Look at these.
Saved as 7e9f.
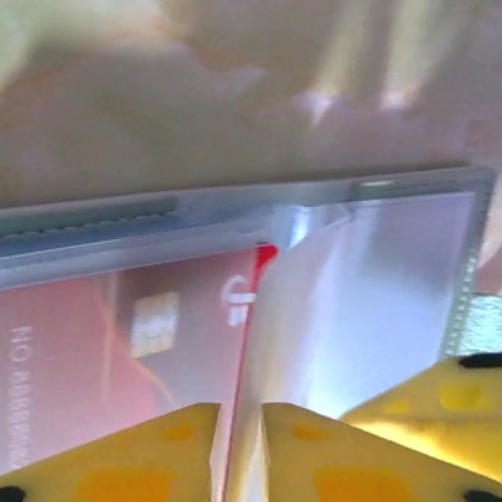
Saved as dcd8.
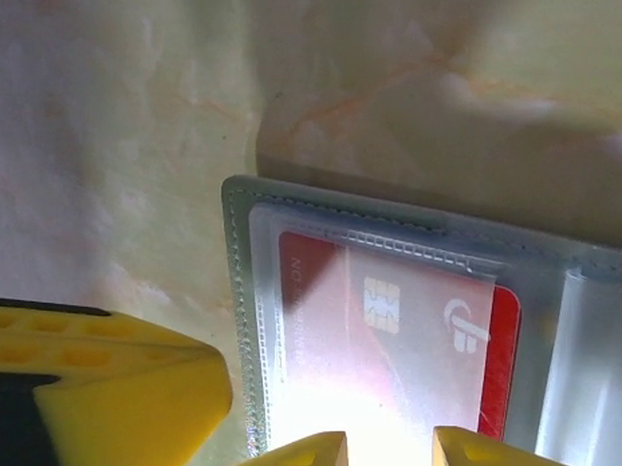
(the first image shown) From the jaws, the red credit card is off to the left as seen in the photo.
